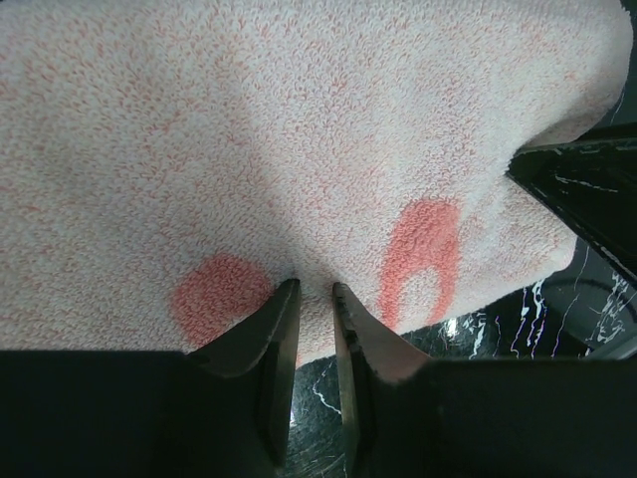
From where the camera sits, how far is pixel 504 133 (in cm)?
14.3

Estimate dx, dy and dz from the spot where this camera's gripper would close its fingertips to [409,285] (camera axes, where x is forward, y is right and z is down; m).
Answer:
(0.006, 0.038, -0.002)

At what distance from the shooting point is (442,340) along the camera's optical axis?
0.743 feet

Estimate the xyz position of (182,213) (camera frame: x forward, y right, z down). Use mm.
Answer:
(106, -38, -8)

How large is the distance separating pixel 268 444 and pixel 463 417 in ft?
0.167

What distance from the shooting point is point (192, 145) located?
0.326 ft

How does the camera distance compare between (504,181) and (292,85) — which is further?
(504,181)

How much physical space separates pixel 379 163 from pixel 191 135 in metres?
0.060

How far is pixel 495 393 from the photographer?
32mm

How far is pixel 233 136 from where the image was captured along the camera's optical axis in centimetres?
10.3

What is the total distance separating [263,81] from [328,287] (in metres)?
0.076

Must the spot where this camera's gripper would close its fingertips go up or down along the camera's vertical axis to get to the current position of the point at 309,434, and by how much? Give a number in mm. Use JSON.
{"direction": "down", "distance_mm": 84}

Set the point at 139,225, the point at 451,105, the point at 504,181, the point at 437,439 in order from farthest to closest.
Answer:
the point at 504,181, the point at 451,105, the point at 139,225, the point at 437,439

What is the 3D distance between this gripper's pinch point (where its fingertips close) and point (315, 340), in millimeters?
20

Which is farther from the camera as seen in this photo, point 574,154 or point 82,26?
point 574,154

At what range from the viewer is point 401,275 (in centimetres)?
15.3

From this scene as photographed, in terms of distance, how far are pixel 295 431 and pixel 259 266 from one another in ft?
0.387

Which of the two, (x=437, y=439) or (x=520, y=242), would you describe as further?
(x=520, y=242)

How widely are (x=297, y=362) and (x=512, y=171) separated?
0.116m

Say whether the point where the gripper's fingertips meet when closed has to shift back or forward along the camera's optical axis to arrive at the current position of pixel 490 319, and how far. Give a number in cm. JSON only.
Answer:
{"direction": "forward", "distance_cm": 9.1}

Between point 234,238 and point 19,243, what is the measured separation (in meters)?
0.053

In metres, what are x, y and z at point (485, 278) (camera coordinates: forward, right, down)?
(0.172, 0.073, 0.016)

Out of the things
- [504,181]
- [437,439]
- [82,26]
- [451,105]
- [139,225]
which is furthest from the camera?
[504,181]

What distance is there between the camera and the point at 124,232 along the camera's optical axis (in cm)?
10.1

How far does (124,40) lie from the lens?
83mm

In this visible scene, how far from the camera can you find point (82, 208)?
9.4 cm

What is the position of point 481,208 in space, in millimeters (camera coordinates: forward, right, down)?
(156, 65, -14)
